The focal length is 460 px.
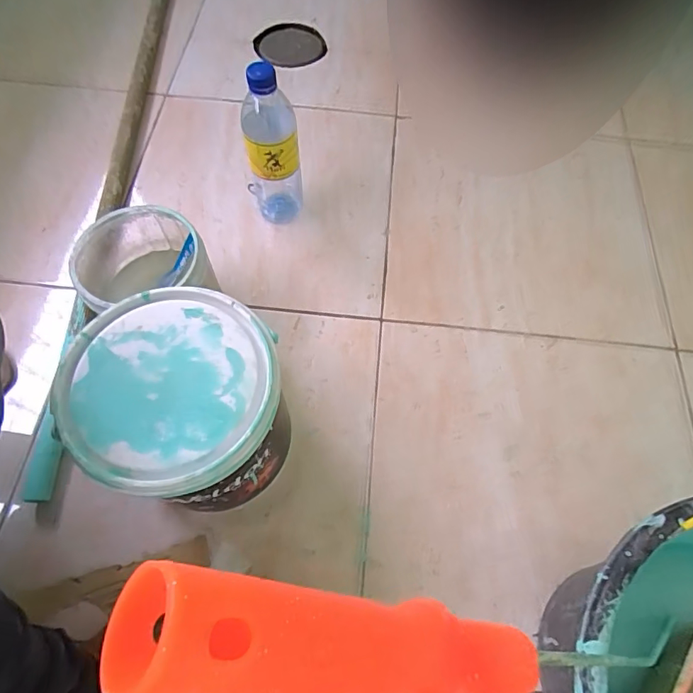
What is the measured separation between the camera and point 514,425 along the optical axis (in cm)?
57.6

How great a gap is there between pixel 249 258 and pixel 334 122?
319 millimetres

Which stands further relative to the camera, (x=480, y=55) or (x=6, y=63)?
(x=480, y=55)

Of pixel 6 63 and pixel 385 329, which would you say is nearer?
pixel 385 329

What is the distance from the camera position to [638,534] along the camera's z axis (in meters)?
0.338

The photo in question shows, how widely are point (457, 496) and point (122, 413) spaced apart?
373 millimetres

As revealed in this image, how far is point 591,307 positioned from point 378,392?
0.338m

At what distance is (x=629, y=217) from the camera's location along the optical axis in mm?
740

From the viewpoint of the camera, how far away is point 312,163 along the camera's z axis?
0.746 metres

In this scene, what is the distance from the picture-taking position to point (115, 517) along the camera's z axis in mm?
510

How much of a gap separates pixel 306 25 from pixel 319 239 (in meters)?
0.583

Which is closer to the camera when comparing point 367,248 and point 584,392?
point 584,392

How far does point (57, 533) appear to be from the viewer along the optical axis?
50.5 cm

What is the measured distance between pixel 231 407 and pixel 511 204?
1.871 feet

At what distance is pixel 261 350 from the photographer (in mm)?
397

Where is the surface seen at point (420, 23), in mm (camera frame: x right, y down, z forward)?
(144, -630, 906)

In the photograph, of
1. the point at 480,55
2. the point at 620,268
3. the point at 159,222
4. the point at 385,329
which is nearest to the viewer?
the point at 159,222

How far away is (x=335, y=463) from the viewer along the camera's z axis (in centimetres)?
53.9

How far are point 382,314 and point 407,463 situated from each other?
203mm

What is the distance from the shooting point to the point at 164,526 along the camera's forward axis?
50.7cm

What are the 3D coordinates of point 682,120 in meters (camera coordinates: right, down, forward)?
(0.644, -0.432, 0.890)

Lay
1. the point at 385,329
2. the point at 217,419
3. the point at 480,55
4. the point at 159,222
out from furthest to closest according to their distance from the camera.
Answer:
1. the point at 480,55
2. the point at 385,329
3. the point at 159,222
4. the point at 217,419

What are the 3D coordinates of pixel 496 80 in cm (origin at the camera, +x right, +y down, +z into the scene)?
(34.8, -61.8, 108.0)
